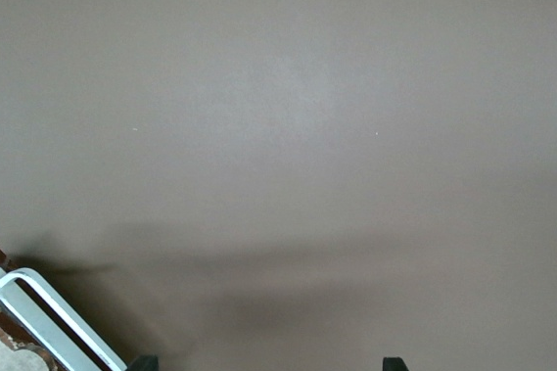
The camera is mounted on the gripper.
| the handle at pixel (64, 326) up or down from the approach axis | down |
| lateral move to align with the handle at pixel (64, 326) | left 23.3 centimeters |
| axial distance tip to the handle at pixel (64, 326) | 22.7 centimeters |
